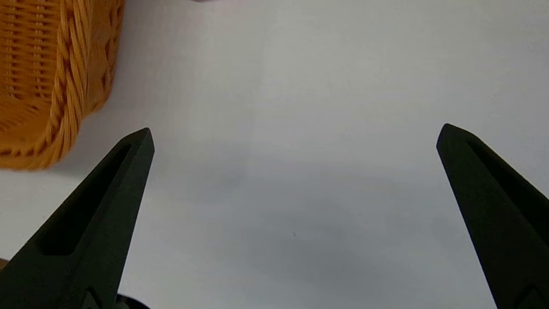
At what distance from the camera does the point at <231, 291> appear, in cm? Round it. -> 29 centimetres
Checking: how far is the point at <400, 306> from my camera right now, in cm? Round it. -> 27 centimetres
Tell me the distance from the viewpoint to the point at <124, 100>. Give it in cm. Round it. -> 29 centimetres
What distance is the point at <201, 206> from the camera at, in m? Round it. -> 0.29 metres
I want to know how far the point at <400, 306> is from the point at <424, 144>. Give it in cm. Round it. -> 12 centimetres
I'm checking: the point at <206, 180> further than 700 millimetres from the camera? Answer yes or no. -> no
